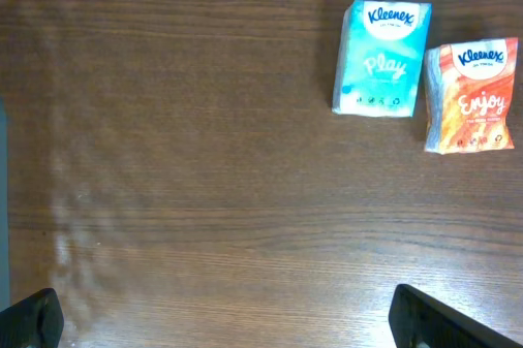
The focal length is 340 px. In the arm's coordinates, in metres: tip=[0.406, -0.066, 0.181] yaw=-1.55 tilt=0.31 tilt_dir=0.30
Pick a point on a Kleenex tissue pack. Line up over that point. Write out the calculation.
Kleenex tissue pack: pixel (385, 26)
Where the gripper would land: (247, 190)
Offset right in the picture ≈ 0.092 m
Offset up in the picture ≈ 0.122 m
Picture right, in the arm's axes = (cos(yaw), sin(yaw)) = (cos(-1.55), sin(-1.55)) = (0.021, -1.000)
Picture up, in the arm's axes = (-sin(yaw), cos(yaw)) = (1.000, 0.021)
Move = offset right × picture right + offset up × picture up = 0.092 × (0.021, -1.000) + 0.122 × (1.000, 0.021) = (0.124, -0.089) m
New position = tip + move = (0.406, -0.066) + (0.124, -0.089) = (0.530, -0.155) m
Length of the move = √(0.124² + (-0.089)²) = 0.153 m
Already lined up (within 0.02 m)? 0.153 ≥ 0.02, so no
